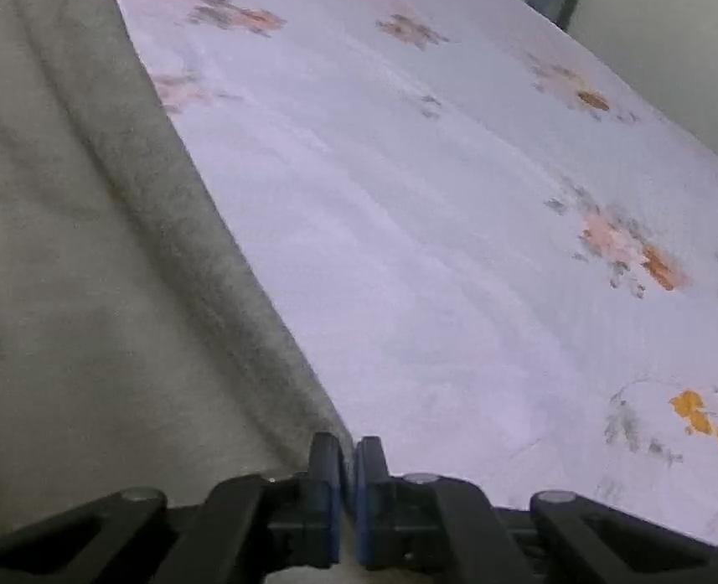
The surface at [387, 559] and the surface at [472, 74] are 76.3 cm apart.
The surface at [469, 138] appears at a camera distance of 60.6 cm.
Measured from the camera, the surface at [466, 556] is 7.2 cm away.
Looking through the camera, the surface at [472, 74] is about 76.8 cm away.
